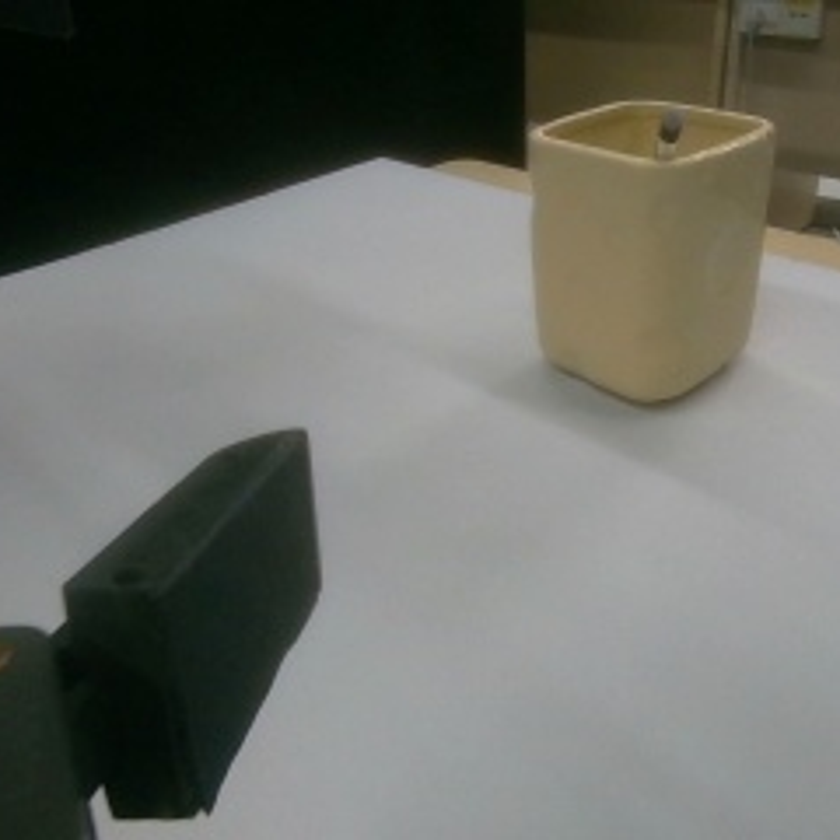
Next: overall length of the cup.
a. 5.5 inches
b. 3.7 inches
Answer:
a. 5.5 inches
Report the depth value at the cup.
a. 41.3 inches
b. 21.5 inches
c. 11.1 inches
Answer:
c. 11.1 inches
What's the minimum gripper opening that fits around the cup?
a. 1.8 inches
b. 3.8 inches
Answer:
b. 3.8 inches
